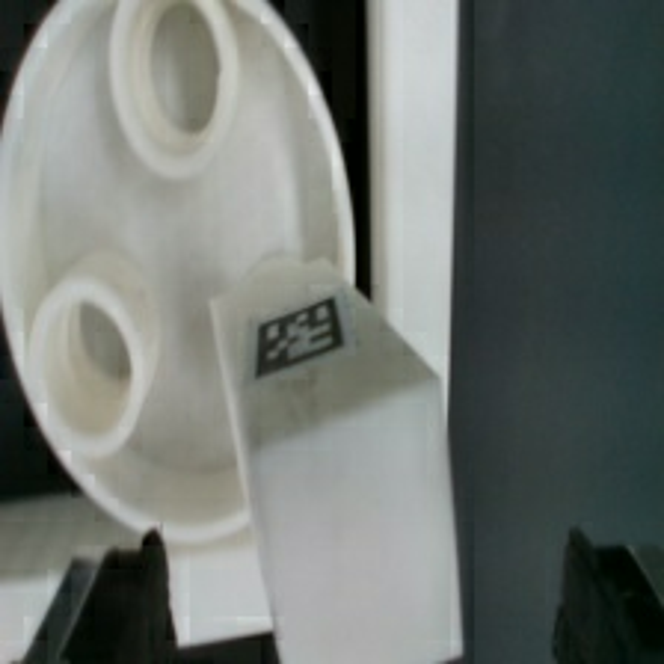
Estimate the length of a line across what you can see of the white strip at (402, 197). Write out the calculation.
Physical size ~ 2.3 cm
Endpoints: (372, 197), (452, 197)
Size in pixels = 452 - 372 = 80 px
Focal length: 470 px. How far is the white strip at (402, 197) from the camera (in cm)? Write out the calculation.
Depth = focal length * physical size / size in pixels = 470 * 2.3 / 80 = 13.5 cm
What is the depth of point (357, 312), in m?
0.11
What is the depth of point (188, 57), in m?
0.14
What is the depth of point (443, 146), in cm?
13.3
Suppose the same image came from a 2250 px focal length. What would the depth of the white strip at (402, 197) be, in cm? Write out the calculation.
Depth = focal length * physical size / size in pixels = 2250 * 2.3 / 80 = 64.7 cm
